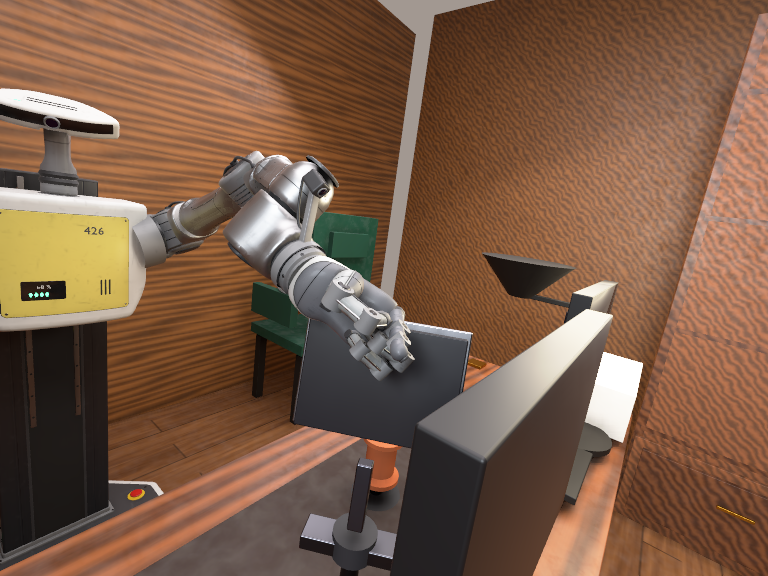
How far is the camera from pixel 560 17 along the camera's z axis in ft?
7.533

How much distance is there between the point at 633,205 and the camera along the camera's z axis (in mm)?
2134

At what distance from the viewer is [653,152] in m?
2.061

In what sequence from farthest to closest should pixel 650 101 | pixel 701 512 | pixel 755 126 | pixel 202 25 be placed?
pixel 650 101, pixel 202 25, pixel 701 512, pixel 755 126

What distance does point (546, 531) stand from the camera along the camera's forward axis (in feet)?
1.251

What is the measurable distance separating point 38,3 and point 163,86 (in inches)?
18.56

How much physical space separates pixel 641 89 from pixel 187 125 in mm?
2522

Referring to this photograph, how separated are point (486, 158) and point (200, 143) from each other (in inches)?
73.81

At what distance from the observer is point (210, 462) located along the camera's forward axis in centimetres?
177.2

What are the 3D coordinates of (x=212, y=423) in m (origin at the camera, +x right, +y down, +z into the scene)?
(-0.977, 0.772, 2.073)

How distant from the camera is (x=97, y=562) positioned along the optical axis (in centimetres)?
48.6

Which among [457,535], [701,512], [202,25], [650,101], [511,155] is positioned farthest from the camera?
[511,155]

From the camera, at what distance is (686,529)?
1.638m

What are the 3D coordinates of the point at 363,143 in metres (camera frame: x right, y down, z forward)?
(-0.166, -1.173, 2.954)

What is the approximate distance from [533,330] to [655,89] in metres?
1.566

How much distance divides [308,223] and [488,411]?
28.8 centimetres

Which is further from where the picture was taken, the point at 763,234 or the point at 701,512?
the point at 701,512

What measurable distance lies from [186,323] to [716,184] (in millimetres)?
2716

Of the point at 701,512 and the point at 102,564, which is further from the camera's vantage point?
the point at 701,512

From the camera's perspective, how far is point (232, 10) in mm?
1960

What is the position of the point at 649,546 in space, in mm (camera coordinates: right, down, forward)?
(1195, 1164, 1638)

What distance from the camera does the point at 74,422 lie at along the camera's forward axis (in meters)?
1.010

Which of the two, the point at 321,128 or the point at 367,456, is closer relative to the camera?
the point at 367,456
